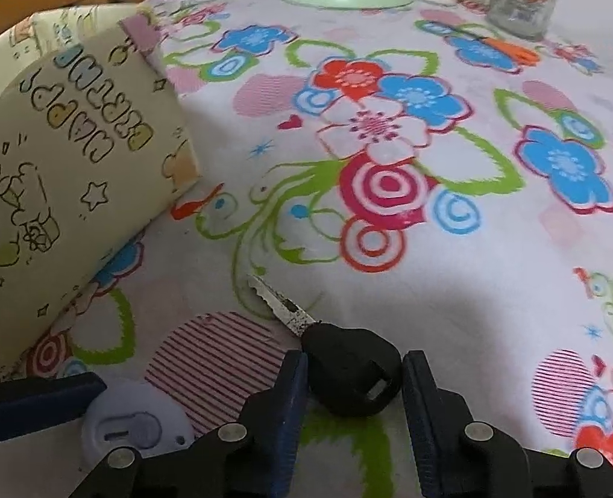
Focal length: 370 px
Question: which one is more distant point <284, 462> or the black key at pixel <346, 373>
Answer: the black key at pixel <346, 373>

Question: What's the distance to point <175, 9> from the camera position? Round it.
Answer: roughly 0.41 metres

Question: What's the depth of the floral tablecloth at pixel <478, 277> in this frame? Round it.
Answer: roughly 0.15 metres

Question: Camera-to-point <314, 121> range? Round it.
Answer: roughly 0.22 metres

